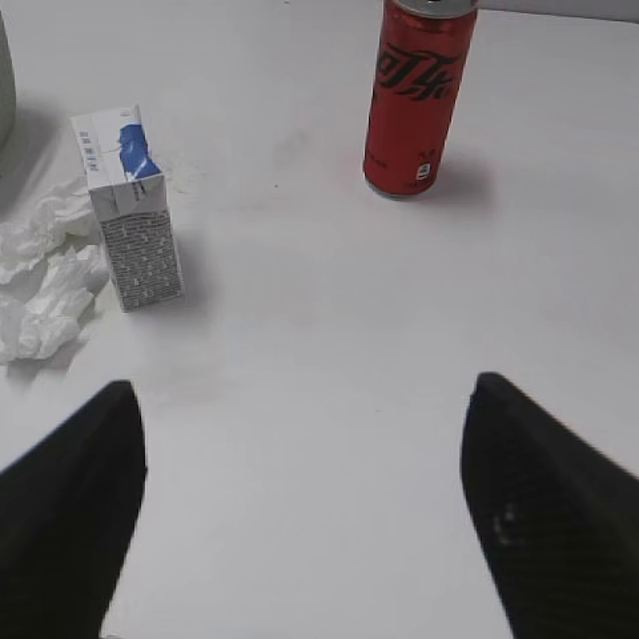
the carton at pixel (129, 209) camera range	34 cm
the carton at pixel (129, 209) maximum length	11 cm
the carton at pixel (129, 209) breadth	4 cm
